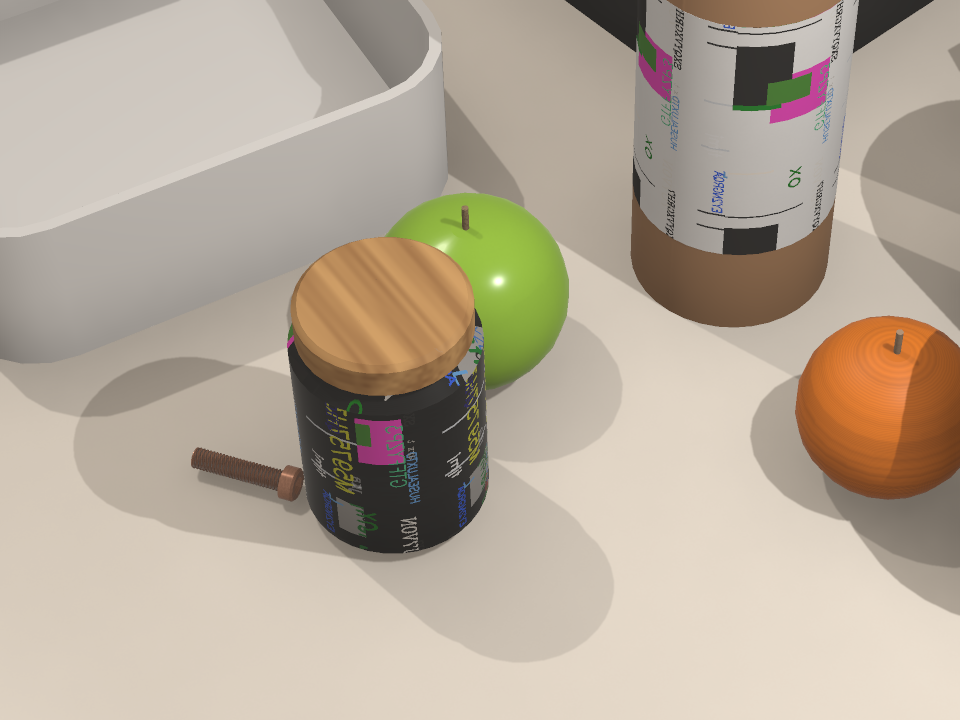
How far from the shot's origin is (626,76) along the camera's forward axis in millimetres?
1026

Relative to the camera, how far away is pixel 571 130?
100.6 cm

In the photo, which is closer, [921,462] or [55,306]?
[921,462]

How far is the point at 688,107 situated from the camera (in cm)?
85.8

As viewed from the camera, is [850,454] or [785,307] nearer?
[850,454]

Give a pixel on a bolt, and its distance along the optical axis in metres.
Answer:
(251, 472), 0.884 metres

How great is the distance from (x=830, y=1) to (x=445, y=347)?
173 mm

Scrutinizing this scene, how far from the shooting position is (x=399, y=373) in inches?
31.28

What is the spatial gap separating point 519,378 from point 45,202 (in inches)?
8.22

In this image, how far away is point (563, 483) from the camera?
34.98 inches

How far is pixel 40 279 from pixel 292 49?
19.0 centimetres

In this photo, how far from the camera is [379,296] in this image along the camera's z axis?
81.3cm

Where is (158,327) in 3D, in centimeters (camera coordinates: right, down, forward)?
(-12.2, -1.2, 94.2)

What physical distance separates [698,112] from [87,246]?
226 millimetres

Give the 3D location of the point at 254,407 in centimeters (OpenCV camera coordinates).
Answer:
(-8.3, 1.8, 91.5)

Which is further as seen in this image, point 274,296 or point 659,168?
point 274,296

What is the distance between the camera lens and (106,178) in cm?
99.1

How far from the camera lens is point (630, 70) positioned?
102.9 centimetres
